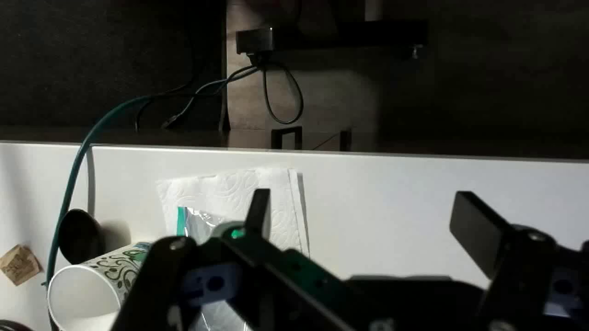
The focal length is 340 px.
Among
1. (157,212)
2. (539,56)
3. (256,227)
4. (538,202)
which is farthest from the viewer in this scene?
(539,56)

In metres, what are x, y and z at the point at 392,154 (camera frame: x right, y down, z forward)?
(0.110, -0.014, 0.389)

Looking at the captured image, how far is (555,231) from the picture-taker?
362mm

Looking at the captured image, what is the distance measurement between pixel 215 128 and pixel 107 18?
2.239 ft

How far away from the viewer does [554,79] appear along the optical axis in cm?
112.7

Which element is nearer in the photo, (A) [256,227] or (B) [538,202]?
(A) [256,227]

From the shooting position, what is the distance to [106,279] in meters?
0.346

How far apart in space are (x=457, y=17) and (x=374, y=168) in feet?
3.388

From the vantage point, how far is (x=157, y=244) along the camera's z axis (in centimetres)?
10.8

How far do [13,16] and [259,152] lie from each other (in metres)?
1.816

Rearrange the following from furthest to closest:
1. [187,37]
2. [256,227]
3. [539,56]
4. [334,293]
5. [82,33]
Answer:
[82,33]
[187,37]
[539,56]
[256,227]
[334,293]

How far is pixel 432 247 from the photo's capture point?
1.277 feet

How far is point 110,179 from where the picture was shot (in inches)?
18.07

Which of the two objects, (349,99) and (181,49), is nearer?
(349,99)

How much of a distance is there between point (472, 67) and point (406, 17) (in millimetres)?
289

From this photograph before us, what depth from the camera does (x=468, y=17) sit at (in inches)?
45.36

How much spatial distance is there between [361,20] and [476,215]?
47.98 inches

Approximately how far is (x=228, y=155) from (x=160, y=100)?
112.8 cm

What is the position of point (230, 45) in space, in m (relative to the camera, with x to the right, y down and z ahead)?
(-0.265, -0.483, 1.339)

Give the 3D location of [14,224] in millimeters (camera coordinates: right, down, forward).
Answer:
(-418, 85, 500)

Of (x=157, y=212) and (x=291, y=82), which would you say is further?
(x=291, y=82)

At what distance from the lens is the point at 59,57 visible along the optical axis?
1.529 meters

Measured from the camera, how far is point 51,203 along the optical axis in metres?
0.483
